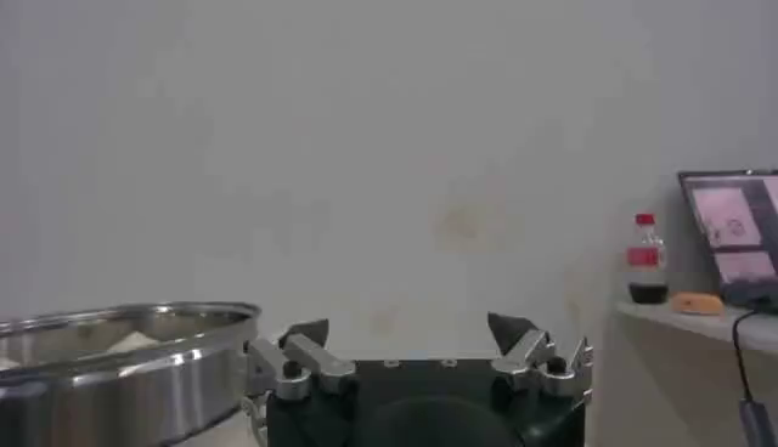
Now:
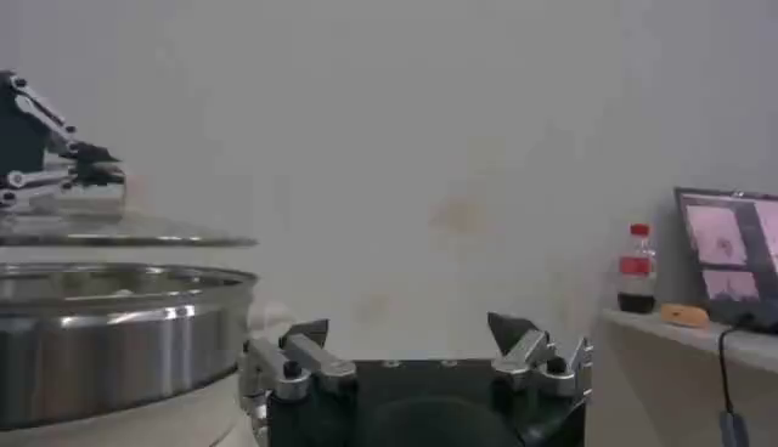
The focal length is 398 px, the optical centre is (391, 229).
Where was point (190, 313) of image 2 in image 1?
[196, 357]
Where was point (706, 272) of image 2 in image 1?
[718, 256]
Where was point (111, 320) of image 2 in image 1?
[121, 373]
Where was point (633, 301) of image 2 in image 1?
[646, 292]
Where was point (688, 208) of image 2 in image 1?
[694, 191]
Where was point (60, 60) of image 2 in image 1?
[61, 111]
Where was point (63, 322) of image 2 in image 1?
[75, 381]
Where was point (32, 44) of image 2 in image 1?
[34, 99]
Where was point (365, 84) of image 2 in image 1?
[355, 102]
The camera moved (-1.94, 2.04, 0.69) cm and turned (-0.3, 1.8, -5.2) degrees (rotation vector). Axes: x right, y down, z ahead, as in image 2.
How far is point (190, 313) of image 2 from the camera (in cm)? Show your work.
Same point in image 1: (196, 357)
Lens distortion: small
Without the rotation = (196, 357) rotated by (0.3, -1.8, 5.2) degrees = (170, 338)
Disparity in y = 338 - 313 = 25 px
Pixels from centre = 338 - 229 = 109 px
Depth = (focal length · move down - pixels from centre · move ahead) / disparity = (398 · 2.04 - 109 · 0.69) / 25 = (811.92 - 75.21) / 25 = 736.71 / 25 = 29.5 cm
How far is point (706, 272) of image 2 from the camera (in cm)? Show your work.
Same point in image 1: (718, 256)
Lens distortion: small
Without the rotation = (718, 256) rotated by (0.3, -1.8, 5.2) degrees = (694, 281)
Disparity in x = 694 - 706 = -12 px
Pixels from centre = 694 - 391 = 303 px
Depth = (focal length · move right - pixels from centre · move ahead) / disparity = (398 · (-1.94) - 303 · 0.69) / (-12) = (-772.12 - 209.07) / (-12) = -981.19 / (-12) = 81.8 cm
